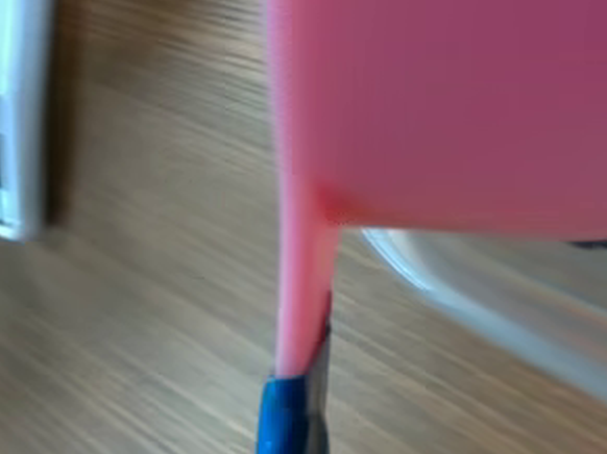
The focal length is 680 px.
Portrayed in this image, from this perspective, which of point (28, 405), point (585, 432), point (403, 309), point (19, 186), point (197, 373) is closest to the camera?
point (585, 432)

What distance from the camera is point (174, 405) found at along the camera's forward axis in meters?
0.257

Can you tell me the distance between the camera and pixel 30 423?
32.1 centimetres

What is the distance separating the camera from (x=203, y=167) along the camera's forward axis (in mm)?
234

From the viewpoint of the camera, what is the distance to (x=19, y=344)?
1.040 feet

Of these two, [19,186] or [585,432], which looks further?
[19,186]

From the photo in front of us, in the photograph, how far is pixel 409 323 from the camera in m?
0.193

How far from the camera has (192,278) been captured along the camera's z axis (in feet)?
0.796

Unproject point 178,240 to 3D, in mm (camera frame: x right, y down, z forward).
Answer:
(-45, 5, 245)

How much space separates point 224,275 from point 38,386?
0.139 m

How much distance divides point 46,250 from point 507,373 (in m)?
0.206

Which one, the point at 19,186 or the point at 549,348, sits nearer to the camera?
the point at 549,348

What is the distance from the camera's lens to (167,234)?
24.8 centimetres

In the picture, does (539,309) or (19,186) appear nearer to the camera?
(539,309)

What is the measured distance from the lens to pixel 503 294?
0.579 ft

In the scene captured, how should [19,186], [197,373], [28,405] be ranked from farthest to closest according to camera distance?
1. [28,405]
2. [19,186]
3. [197,373]

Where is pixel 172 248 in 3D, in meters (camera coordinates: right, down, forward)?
(-0.048, 0.008, 0.248)

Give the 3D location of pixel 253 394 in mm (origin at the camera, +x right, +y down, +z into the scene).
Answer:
(-18, 59, 232)

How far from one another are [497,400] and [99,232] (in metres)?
0.168

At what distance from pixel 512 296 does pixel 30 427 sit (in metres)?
0.252

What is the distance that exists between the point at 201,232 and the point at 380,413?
0.088 metres

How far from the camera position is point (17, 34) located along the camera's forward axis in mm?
254

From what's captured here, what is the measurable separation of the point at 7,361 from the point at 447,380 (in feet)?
0.769
